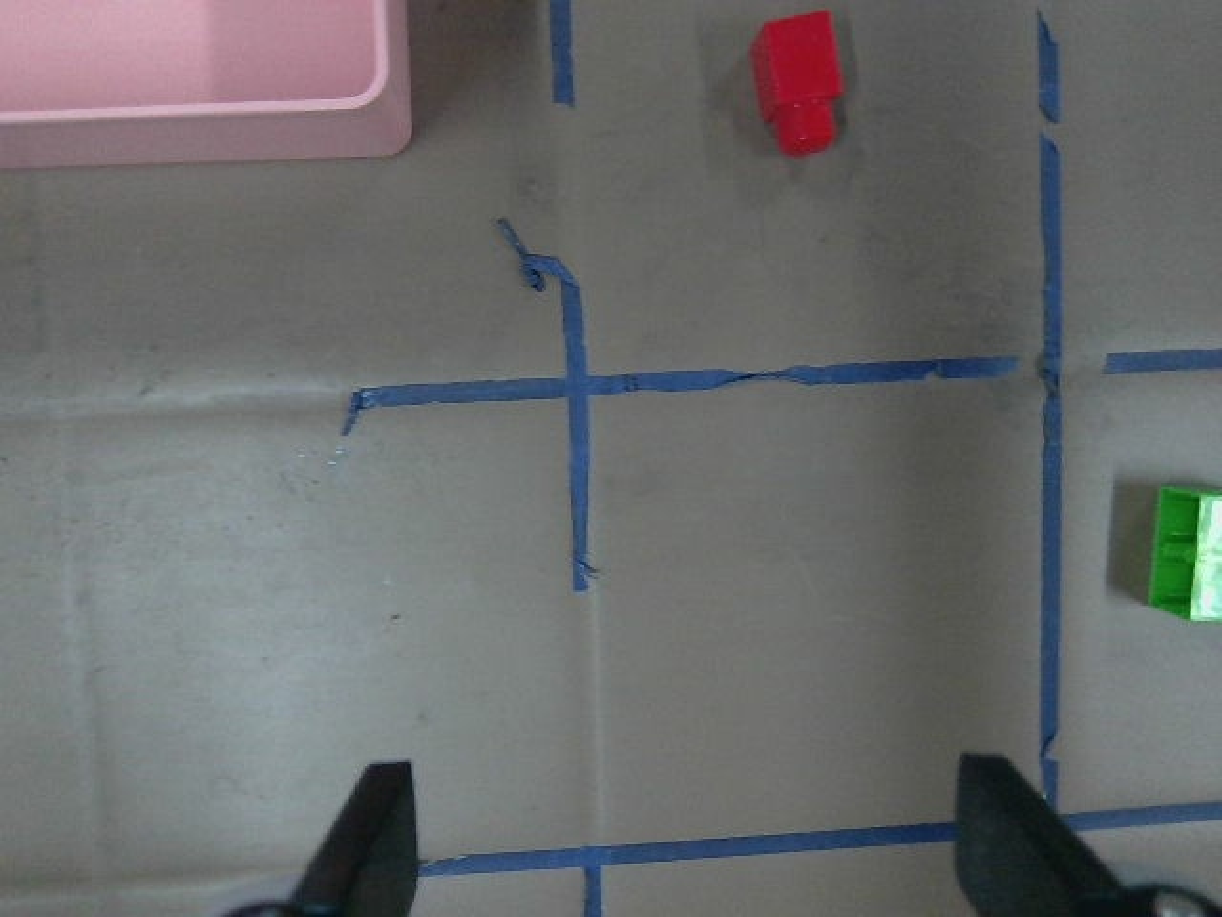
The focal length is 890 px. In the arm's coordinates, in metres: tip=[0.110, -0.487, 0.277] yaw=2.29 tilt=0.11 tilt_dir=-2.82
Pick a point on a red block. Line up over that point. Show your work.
Red block: at (795, 58)
Spot straight below the gripper: (617, 568)
Offset right in the picture ≈ 0.082 m
Offset up in the picture ≈ 0.232 m
Picture right, in the arm's axes = (cos(yaw), sin(yaw)) = (cos(2.29), sin(2.29)) = (-0.659, 0.752)
Picture up, in the arm's axes = (-sin(yaw), cos(yaw)) = (-0.752, -0.659)
Move = offset right * picture right + offset up * picture up = 0.082 * (-0.659, 0.752) + 0.232 * (-0.752, -0.659) = (-0.229, -0.091) m
Goal = tip + move = (0.110, -0.487) + (-0.229, -0.091) = (-0.119, -0.578) m
Length of the move = sqrt((-0.229)^2 + (-0.091)^2) = 0.246 m
Lined up before moving (within 0.02 m)? 0.246 >= 0.02, so no
